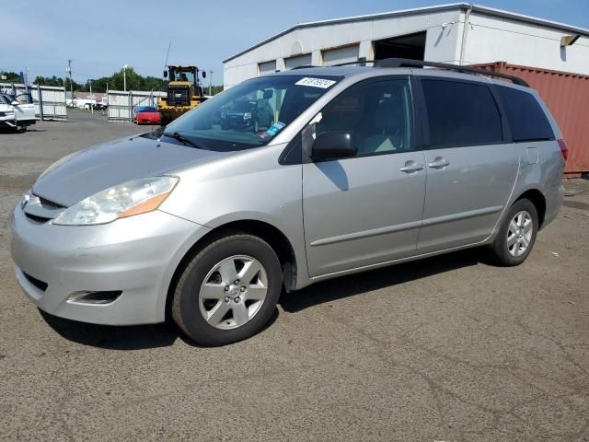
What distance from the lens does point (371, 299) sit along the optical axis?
3947 mm

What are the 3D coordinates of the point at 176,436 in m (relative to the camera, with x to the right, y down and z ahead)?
(-0.55, 1.00, 2.27)

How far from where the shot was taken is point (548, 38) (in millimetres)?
15805

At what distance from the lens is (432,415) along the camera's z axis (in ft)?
8.30

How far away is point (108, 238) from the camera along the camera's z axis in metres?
2.61

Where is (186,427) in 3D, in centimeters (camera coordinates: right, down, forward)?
(-51, 98, 233)

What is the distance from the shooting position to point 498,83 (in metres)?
4.68

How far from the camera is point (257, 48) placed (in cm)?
2512

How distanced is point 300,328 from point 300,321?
10 cm

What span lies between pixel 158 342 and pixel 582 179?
13.1 metres

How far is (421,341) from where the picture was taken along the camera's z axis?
3316mm

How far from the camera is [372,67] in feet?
12.5

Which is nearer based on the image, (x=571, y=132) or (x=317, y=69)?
(x=317, y=69)

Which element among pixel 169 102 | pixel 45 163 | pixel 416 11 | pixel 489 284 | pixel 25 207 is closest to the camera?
pixel 25 207

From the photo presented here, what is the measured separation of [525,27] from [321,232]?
48.6ft

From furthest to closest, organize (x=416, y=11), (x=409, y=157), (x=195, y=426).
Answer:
1. (x=416, y=11)
2. (x=409, y=157)
3. (x=195, y=426)

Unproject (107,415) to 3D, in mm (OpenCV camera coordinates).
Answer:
(-910, 946, 2379)

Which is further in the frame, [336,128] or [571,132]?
[571,132]

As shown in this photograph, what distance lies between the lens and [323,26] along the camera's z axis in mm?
19203

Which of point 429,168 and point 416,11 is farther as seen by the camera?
point 416,11

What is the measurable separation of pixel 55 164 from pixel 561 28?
1720 centimetres

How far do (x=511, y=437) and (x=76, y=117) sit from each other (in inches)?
1672

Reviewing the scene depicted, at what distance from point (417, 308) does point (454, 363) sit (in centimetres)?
82
